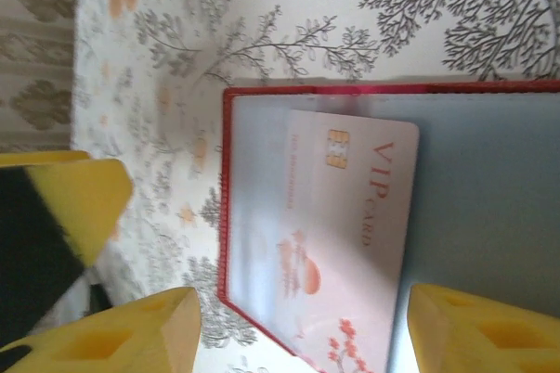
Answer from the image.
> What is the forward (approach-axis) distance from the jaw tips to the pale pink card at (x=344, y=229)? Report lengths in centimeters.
3.2
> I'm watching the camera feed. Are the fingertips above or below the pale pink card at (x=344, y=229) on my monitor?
below
